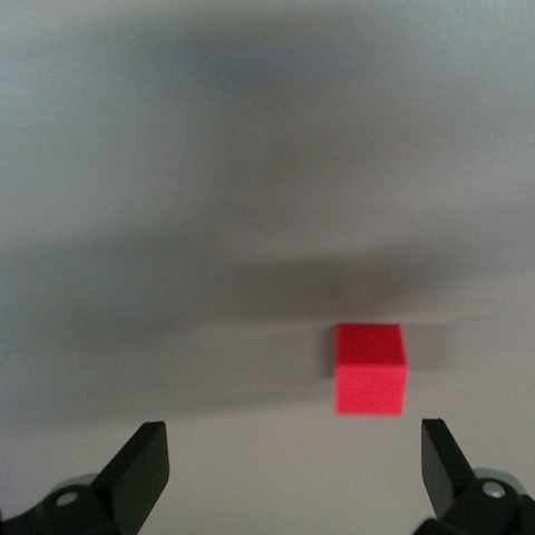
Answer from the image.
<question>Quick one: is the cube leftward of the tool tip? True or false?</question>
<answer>False.</answer>
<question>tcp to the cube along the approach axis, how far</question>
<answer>48 mm.</answer>
